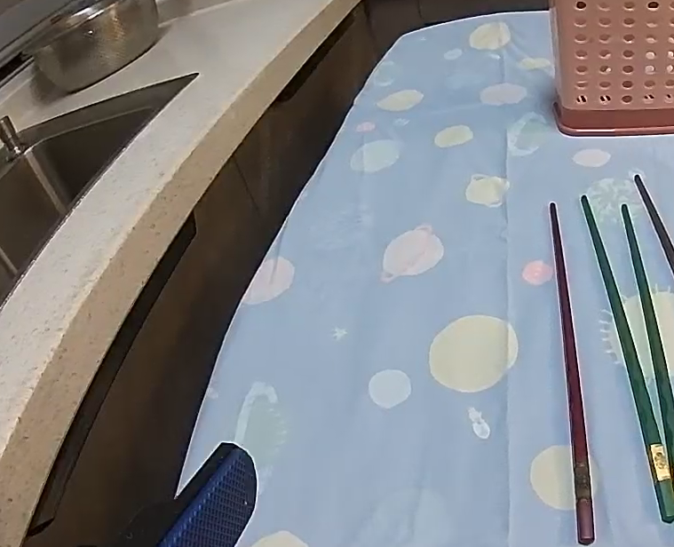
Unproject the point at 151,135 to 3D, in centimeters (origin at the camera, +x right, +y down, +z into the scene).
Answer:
(-19.5, -13.7, 52.7)

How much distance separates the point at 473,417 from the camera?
27.0cm

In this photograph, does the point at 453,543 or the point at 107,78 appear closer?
the point at 453,543

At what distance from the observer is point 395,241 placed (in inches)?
15.22

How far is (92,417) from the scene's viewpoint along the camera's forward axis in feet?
1.143

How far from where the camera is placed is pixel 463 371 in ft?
0.956

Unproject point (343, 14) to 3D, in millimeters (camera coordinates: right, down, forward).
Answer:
(-7, -390, 769)

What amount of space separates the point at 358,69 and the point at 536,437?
728mm

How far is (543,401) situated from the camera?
0.262 m

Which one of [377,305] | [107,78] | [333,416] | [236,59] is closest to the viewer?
[333,416]

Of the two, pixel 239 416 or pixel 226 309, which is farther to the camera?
pixel 226 309

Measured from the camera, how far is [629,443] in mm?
229

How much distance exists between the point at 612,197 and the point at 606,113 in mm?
95

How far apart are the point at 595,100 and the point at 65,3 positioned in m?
1.056

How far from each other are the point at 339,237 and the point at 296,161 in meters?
0.293

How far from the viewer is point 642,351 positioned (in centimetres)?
26.1

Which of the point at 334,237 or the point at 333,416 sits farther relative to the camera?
the point at 334,237

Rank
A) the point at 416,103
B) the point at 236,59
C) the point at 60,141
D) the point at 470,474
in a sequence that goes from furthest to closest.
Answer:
the point at 60,141 → the point at 236,59 → the point at 416,103 → the point at 470,474

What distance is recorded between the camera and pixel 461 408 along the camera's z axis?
27.6 cm

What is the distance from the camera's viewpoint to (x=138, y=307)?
1.333ft

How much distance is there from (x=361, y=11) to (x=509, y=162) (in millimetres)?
594

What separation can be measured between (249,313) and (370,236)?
103mm

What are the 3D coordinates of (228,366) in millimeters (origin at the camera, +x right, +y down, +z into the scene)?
(-73, 60, 354)
